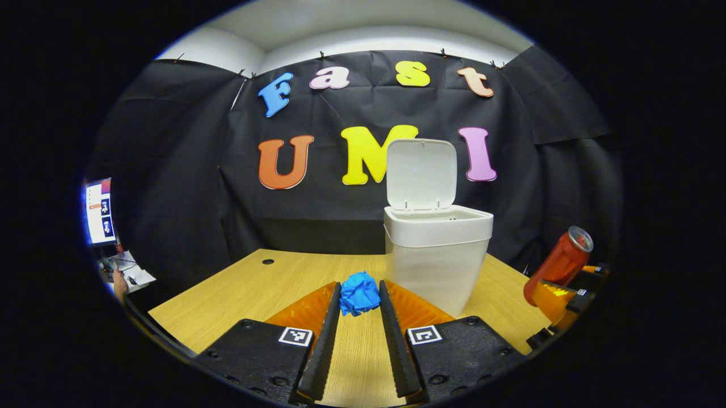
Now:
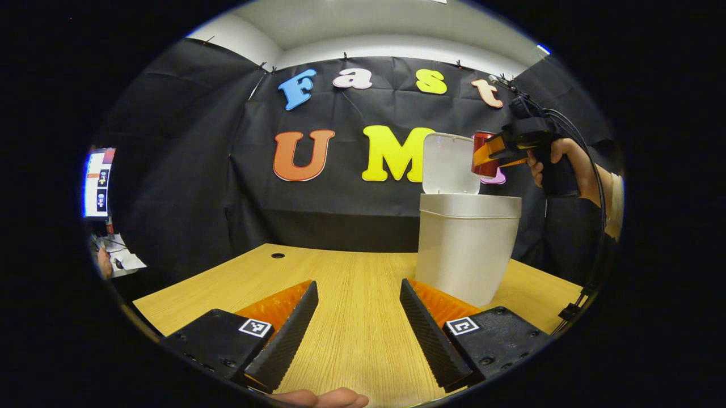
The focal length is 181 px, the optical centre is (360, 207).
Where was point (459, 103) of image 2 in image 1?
[444, 95]
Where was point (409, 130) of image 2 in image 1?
[389, 128]
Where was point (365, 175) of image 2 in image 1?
[346, 180]
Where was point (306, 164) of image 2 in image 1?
[288, 171]
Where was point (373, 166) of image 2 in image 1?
[353, 169]
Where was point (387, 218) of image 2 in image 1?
[370, 221]
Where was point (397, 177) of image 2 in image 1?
[377, 179]
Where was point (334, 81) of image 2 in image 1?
[311, 83]
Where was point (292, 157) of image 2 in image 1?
[275, 165]
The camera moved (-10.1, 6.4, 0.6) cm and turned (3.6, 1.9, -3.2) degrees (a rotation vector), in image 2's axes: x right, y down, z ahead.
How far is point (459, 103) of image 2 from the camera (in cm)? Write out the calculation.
Match in image 1: (444, 95)
Lens distortion: too large to triangulate
Estimated depth ≈ 74.4 cm
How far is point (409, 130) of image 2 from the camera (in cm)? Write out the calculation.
Match in image 1: (389, 128)
Lens distortion: too large to triangulate
Estimated depth ≈ 75.6 cm
